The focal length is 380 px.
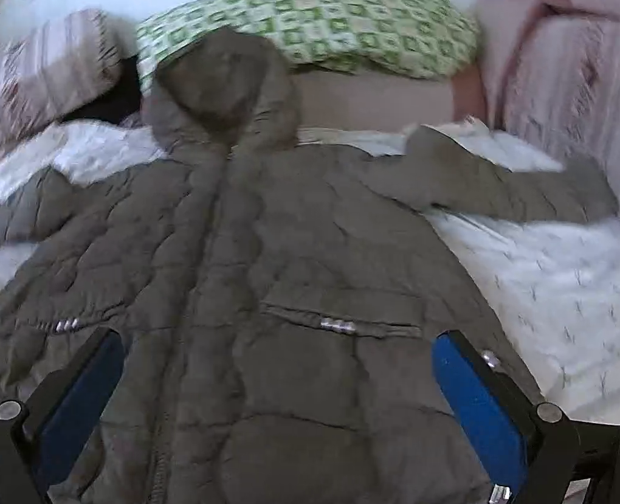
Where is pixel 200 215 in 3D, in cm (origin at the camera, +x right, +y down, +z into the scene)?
(-14.5, -4.7, 47.8)

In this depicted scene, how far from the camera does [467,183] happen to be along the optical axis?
47.9 cm

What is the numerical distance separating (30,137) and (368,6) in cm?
85.2

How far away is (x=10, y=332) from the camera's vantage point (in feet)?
0.946

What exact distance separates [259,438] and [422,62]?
0.715 metres

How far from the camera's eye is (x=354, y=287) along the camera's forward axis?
346 mm

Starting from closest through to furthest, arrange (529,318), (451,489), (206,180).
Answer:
(451,489) < (529,318) < (206,180)

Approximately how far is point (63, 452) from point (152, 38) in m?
0.851

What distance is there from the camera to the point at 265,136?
0.622 m

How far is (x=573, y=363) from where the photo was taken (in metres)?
0.275

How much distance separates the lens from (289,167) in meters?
0.577

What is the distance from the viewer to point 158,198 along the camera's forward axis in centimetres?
51.2

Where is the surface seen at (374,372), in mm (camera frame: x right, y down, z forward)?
(49, 91, 271)

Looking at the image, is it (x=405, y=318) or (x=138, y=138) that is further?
(x=138, y=138)

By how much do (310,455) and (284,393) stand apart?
5.2 cm

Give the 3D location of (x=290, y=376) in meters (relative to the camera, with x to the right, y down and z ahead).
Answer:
(-0.014, 0.093, 0.268)

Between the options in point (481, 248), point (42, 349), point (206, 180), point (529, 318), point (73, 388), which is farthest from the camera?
point (206, 180)

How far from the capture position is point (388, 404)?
0.812 feet

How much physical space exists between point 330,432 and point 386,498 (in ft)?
0.201

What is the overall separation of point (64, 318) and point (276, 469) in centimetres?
25.4

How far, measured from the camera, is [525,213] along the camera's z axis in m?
0.469

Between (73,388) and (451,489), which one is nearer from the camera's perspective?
(73,388)
